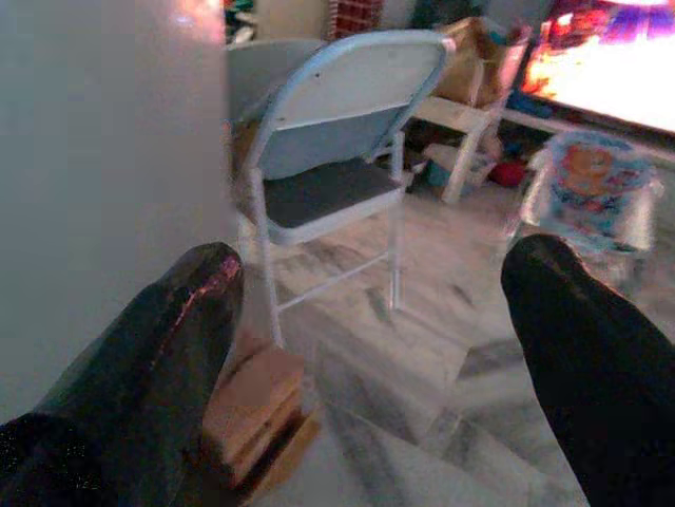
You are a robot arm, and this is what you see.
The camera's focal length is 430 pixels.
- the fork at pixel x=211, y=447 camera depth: fork not visible
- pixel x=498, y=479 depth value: 85.7 cm
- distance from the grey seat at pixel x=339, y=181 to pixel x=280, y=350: 39.2 cm
